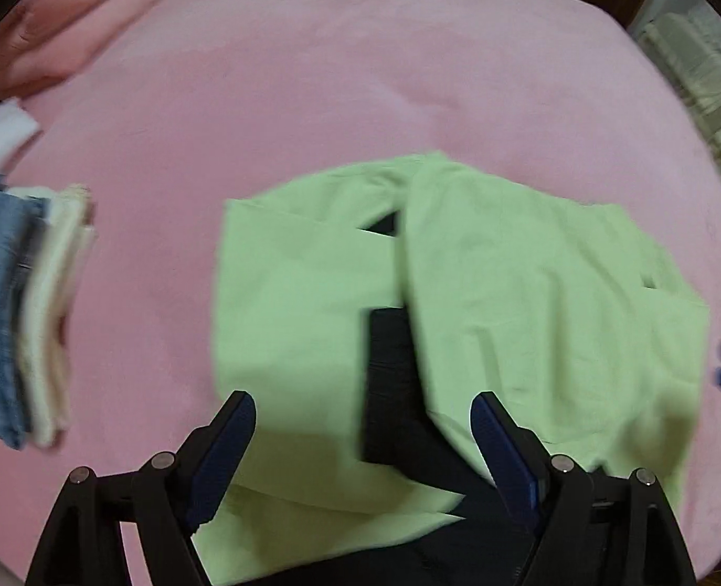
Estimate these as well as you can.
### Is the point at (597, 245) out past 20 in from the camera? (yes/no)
No

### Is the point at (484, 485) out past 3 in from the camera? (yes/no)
Yes

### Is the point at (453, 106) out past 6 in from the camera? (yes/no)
Yes

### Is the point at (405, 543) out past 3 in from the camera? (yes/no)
Yes

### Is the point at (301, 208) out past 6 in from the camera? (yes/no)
Yes

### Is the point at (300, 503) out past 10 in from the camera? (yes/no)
No

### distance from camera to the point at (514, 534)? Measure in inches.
6.3 in

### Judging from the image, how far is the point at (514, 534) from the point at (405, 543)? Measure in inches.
3.1 in

